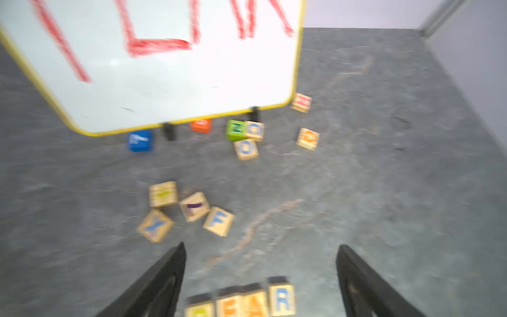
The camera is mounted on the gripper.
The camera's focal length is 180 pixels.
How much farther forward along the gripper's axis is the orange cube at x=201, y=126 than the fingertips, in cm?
roughly 23.5 cm
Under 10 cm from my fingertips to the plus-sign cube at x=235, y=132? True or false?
false
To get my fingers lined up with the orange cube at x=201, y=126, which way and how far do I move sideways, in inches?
left 3.7 in
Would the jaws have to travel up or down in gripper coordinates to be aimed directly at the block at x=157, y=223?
down
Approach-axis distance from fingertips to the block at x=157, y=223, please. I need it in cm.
roughly 11.5 cm
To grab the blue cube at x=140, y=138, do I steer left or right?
left
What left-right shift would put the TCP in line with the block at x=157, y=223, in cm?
left 13.3 cm
